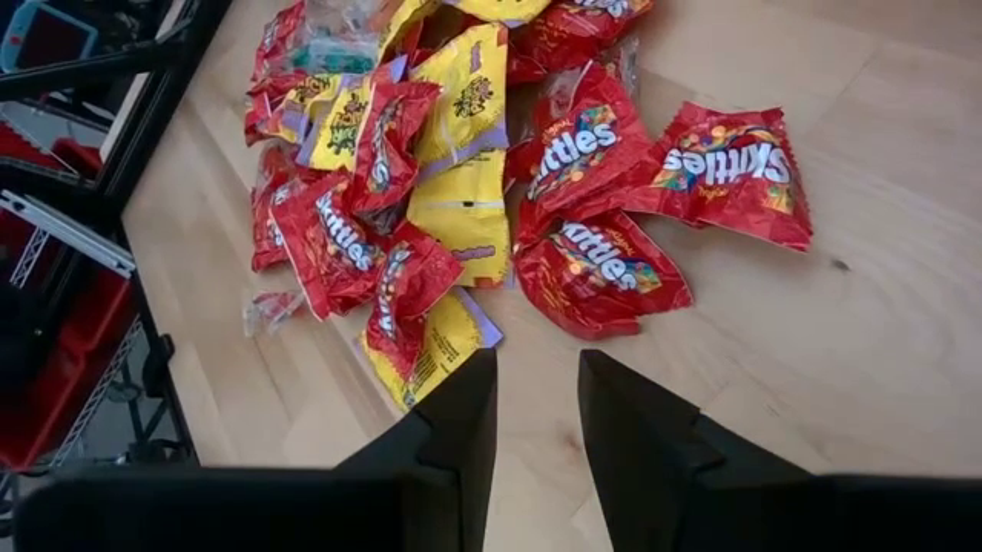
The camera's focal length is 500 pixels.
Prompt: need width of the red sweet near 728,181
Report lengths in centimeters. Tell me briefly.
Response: 6.1 cm, roughly.

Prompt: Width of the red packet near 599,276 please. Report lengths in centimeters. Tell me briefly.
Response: About 6.0 cm.

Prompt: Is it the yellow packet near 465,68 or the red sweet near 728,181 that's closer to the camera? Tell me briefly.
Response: The red sweet, I think.

